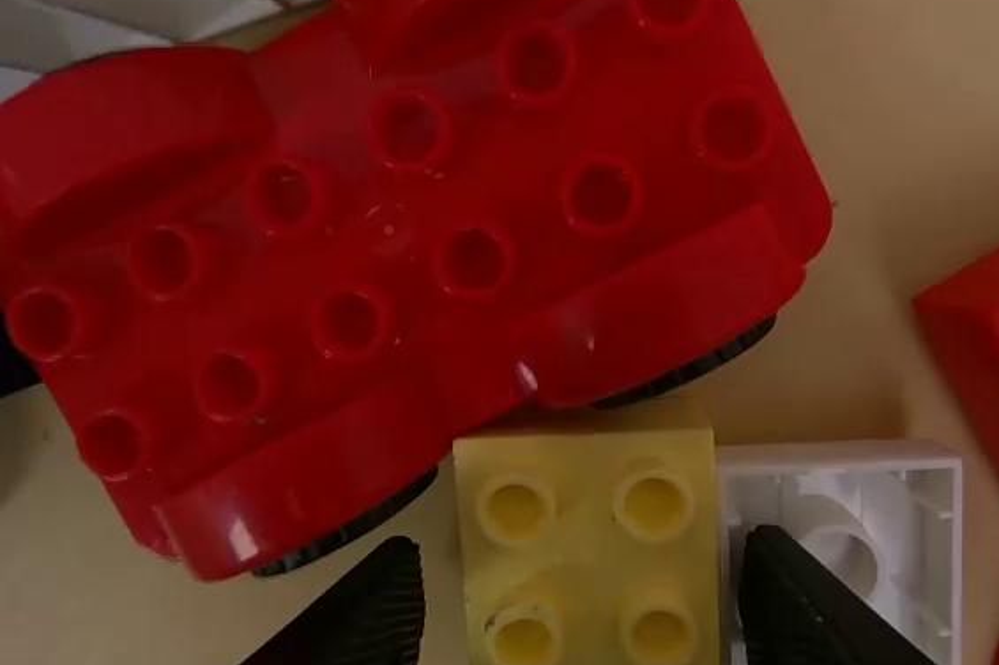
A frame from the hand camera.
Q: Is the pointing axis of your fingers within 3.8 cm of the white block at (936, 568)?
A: nope
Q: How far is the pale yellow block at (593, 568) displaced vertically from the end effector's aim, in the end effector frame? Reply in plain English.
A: Move 1.0 cm up.
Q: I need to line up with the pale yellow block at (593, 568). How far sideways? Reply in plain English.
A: From here, 0.1 cm right.
